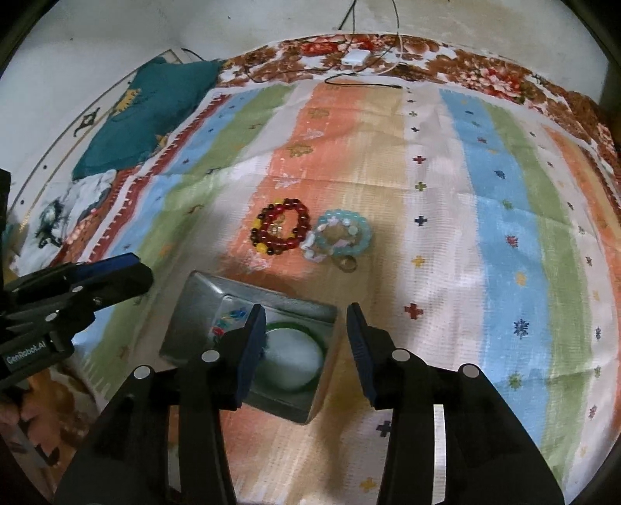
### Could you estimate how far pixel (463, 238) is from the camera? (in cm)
24.2 centimetres

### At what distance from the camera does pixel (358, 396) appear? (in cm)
18.4 centimetres

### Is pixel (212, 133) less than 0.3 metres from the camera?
no

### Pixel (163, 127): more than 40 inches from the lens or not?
no

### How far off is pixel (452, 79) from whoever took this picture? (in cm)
45.9 centimetres

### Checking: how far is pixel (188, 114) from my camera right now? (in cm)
59.2 centimetres

